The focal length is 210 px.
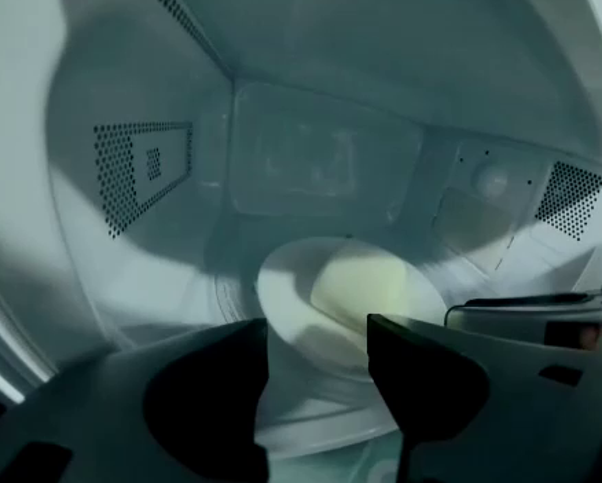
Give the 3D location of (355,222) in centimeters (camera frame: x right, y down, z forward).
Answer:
(8.5, -3.0, 31.7)

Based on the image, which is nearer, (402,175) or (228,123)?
(228,123)

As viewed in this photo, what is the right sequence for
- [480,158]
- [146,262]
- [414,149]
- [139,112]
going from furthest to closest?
1. [414,149]
2. [480,158]
3. [146,262]
4. [139,112]

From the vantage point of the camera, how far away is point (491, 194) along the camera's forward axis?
0.168 meters

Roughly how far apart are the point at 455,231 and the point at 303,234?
191 millimetres

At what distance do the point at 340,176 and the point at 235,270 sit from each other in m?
0.194

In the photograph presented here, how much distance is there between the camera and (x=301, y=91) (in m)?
0.219

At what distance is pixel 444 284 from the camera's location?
201mm

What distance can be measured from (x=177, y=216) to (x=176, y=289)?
6.7cm

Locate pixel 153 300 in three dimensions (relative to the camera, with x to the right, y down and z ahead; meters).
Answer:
(-0.090, 0.037, 0.113)

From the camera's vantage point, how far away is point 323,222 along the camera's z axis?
296mm

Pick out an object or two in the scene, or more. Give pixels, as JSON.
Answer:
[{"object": "white plate", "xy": [285, 284]}]

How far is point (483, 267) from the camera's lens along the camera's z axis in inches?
7.02

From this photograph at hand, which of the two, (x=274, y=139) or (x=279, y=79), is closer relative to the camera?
(x=279, y=79)

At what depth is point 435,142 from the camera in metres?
0.242

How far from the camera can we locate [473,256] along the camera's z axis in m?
0.191

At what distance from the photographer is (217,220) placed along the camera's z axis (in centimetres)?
23.5

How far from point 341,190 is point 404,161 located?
0.369ft
